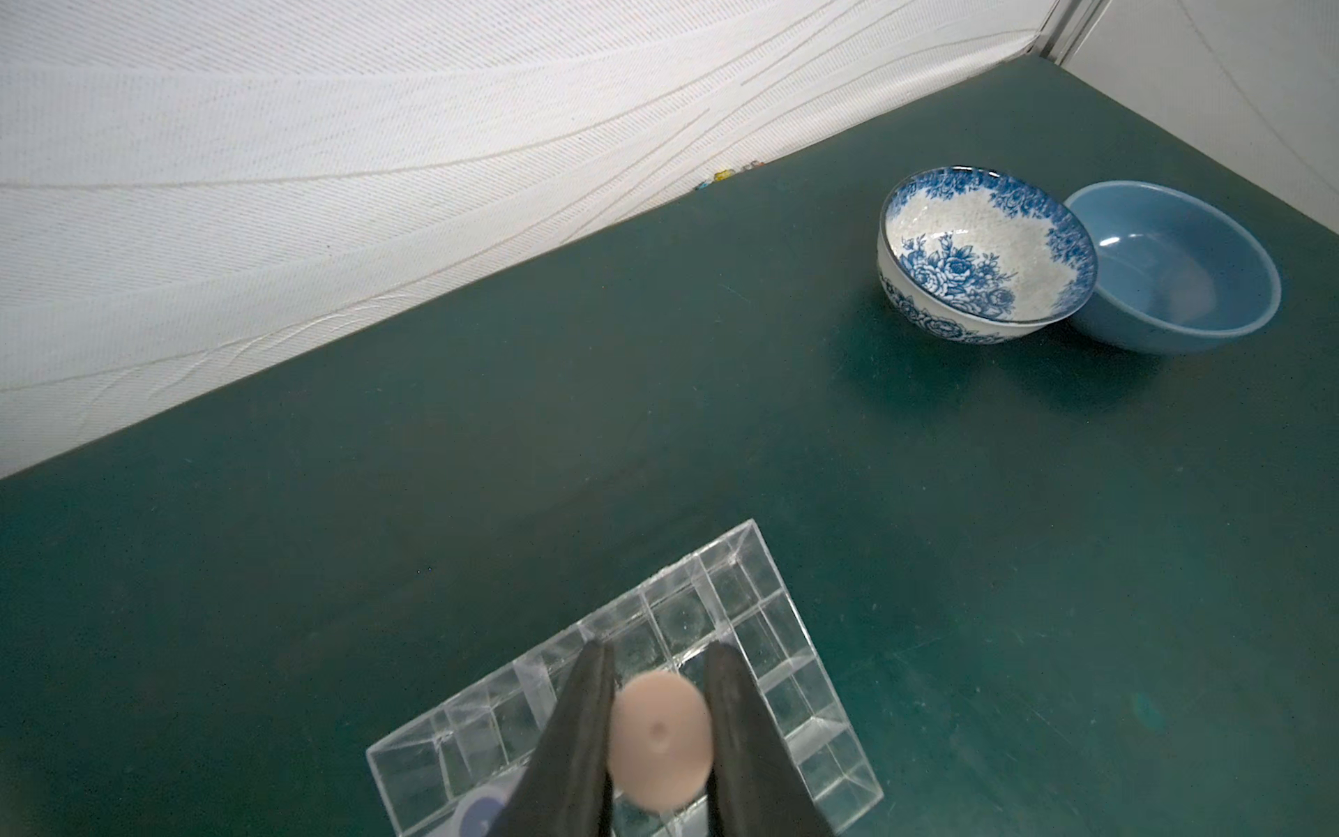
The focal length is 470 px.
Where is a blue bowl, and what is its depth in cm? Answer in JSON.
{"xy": [1187, 266], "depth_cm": 28.8}
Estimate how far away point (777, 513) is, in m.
0.247
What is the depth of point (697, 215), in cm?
34.8
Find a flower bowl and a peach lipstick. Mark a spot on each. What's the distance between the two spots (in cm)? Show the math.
Flower bowl: at (985, 252), depth: about 28.6 cm
Peach lipstick: at (657, 741), depth: about 6.9 cm
Gap across the image: about 23.9 cm
Depth gap = 28.6 - 6.9 = 21.7 cm
Distance = sqrt(gap across the image^2 + depth gap^2) = sqrt(23.9^2 + 21.7^2) = 32.3 cm
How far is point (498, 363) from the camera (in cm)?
29.2
